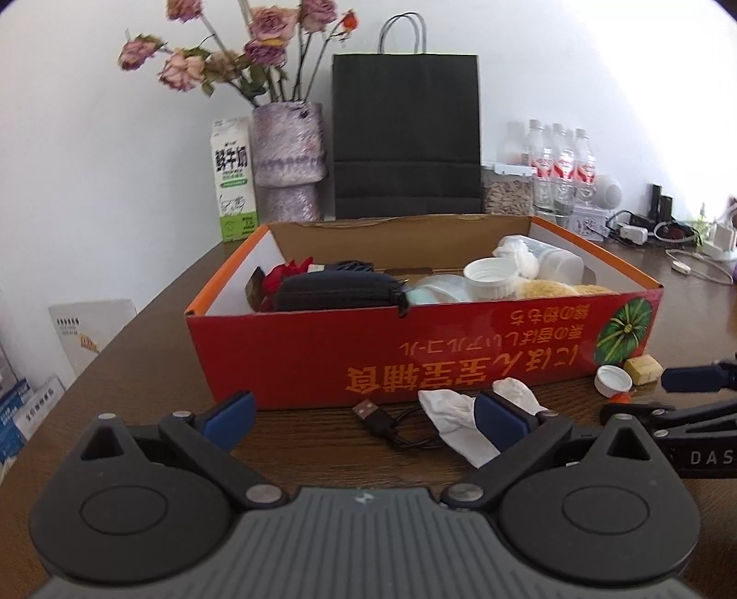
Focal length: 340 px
The spot at (236, 163) nearer to the lens than the spot at (201, 455)?

No.

What distance is the spot at (304, 467) from the camera at in inches?

About 7 inches.

distance camera the spot at (176, 390)
(in inches)

About 9 inches.

